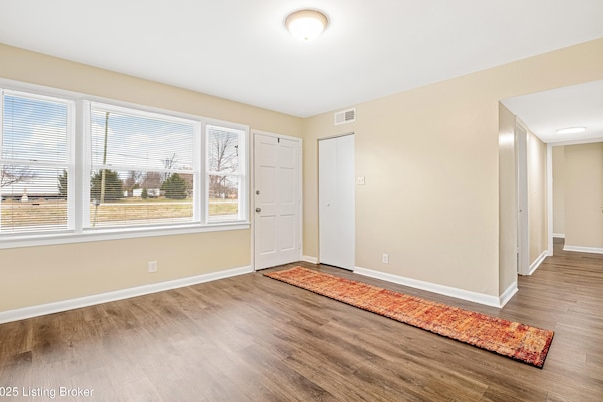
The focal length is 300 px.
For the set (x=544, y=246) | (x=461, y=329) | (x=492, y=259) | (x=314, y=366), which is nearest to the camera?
(x=314, y=366)

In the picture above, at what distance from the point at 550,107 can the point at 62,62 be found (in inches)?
209

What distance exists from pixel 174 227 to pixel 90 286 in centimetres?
106

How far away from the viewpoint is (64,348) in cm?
234

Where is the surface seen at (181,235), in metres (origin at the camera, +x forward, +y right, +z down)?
(3.93, -1.59, 0.45)

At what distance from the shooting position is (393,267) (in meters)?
4.09

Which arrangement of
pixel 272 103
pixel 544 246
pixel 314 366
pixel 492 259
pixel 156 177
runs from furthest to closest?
pixel 544 246, pixel 272 103, pixel 156 177, pixel 492 259, pixel 314 366

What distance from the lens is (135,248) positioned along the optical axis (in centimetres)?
355

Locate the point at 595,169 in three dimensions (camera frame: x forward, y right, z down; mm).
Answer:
(6073, 6057, -643)

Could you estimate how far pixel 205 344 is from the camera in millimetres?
2423

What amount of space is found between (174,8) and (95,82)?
166cm

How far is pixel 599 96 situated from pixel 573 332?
7.58 ft

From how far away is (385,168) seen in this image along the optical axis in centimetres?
416

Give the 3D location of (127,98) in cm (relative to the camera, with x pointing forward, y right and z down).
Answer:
(348, -204, -120)

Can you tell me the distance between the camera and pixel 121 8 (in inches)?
87.5

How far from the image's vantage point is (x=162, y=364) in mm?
2137

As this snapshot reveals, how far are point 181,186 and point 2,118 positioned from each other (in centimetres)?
180

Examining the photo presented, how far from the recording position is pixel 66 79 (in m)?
3.09

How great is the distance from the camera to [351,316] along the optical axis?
296 centimetres

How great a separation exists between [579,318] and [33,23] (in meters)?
5.53

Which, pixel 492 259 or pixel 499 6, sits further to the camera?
pixel 492 259

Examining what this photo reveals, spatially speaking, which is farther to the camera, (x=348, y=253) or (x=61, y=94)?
(x=348, y=253)

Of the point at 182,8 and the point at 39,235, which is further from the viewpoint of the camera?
the point at 39,235
